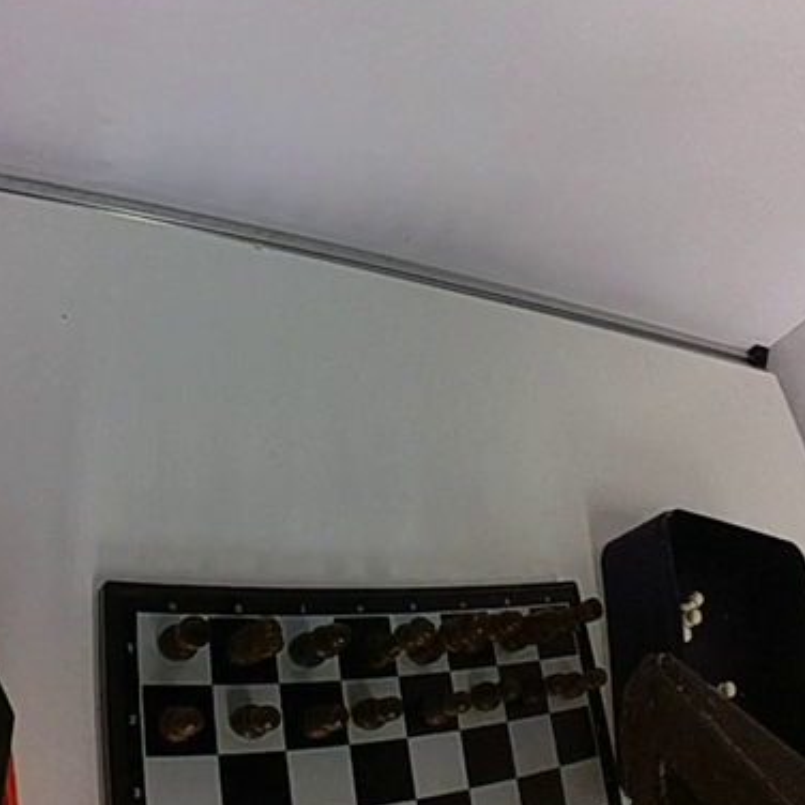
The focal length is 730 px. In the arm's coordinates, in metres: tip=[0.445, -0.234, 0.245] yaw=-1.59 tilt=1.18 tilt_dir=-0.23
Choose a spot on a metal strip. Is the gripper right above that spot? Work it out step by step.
Metal strip: pixel (322, 249)
Where the gripper would land: (59, 781)
Offset right in the picture ≈ 0.121 m
Offset up in the picture ≈ 0.364 m
Picture right, in the arm's axes = (cos(yaw), sin(yaw)) = (cos(-1.59), sin(-1.59)) = (-0.019, -1.000)
Picture up, in the arm's axes = (-sin(yaw), cos(yaw)) = (1.000, -0.019)
Move = offset right * picture right + offset up * picture up = 0.121 * (-0.019, -1.000) + 0.364 * (1.000, -0.019) = (0.362, -0.128) m
Goal = tip + move = (0.445, -0.234) + (0.362, -0.128) = (0.807, -0.362) m
Distance to move = sqrt(0.362^2 + (-0.128)^2) = 0.384 m
Lined up (within 0.02 m)? 0.384 >= 0.02, so no
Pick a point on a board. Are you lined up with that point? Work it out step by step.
Board: pixel (508, 784)
Where the gripper would land: (59, 781)
Offset right in the picture ≈ 0.218 m
Offset up in the picture ≈ 0.008 m
Picture right, in the arm's axes = (cos(yaw), sin(yaw)) = (cos(-1.59), sin(-1.59)) = (-0.019, -1.000)
Picture up, in the arm's axes = (-sin(yaw), cos(yaw)) = (1.000, -0.019)
Move = offset right * picture right + offset up * picture up = 0.218 * (-0.019, -1.000) + 0.008 * (1.000, -0.019) = (0.004, -0.218) m
Goal = tip + move = (0.445, -0.234) + (0.004, -0.218) = (0.449, -0.452) m
Distance to move = sqrt(0.004^2 + (-0.218)^2) = 0.218 m
Lined up (within 0.02 m)? 0.218 >= 0.02, so no
